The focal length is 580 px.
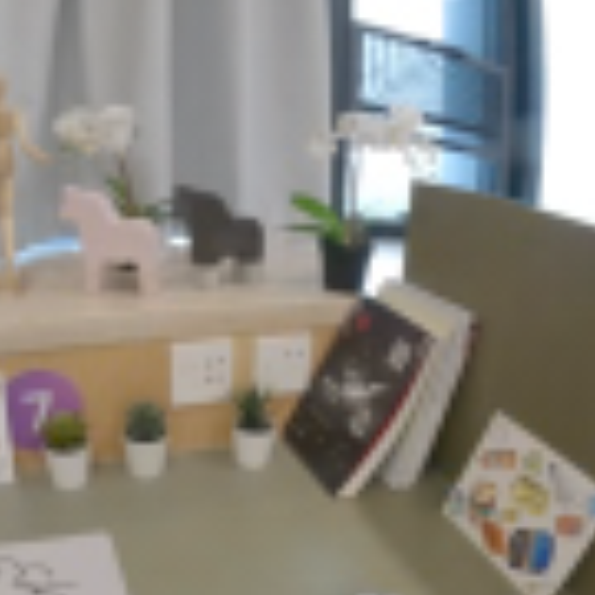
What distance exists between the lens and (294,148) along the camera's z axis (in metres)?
1.16

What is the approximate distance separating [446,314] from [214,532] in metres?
0.40

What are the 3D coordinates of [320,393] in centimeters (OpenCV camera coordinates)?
(3.5, 13.5, 82.2)

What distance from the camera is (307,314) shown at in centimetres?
82.7

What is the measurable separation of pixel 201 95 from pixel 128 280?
1.532 feet

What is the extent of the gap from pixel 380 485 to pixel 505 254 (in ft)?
1.14

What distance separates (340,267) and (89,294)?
1.213ft

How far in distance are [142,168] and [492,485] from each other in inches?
30.29

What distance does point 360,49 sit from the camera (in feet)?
4.36

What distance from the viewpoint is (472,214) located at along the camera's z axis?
28.73 inches

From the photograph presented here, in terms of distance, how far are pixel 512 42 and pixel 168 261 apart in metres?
1.26

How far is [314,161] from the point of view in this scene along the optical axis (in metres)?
1.17

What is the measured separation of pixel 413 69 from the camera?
1475 millimetres

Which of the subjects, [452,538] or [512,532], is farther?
[452,538]

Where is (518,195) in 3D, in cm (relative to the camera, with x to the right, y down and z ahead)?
(68.0, -33.1, 165.5)

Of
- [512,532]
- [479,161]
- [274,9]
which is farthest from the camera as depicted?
[479,161]

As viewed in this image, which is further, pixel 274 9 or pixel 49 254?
pixel 274 9

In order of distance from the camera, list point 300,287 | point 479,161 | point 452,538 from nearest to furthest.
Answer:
point 452,538
point 300,287
point 479,161

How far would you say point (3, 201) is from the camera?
748 millimetres

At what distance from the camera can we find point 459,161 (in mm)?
1654

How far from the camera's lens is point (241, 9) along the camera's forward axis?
101.7cm

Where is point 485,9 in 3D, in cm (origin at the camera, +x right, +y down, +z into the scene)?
(61.3, -89.7, 153.8)

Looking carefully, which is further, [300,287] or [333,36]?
[333,36]
